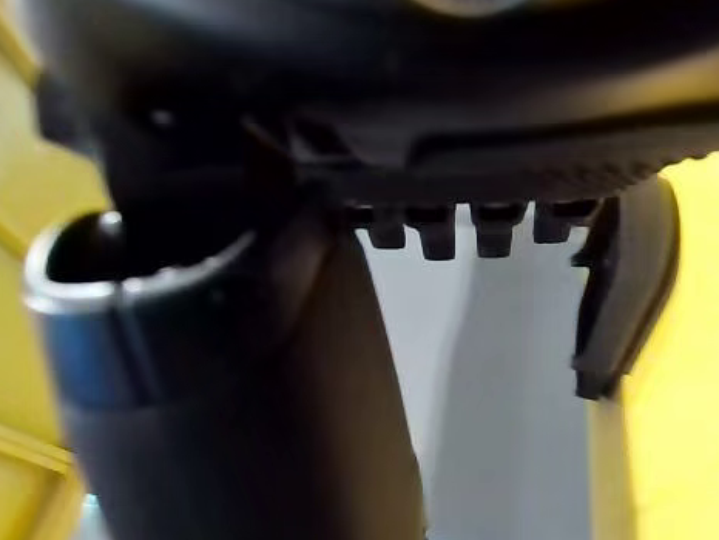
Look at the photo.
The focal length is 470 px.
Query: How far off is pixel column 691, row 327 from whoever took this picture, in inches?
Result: Its depth is about 10.1 in.
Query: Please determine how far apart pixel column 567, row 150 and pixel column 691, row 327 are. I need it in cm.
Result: I'd say 26.2 cm.
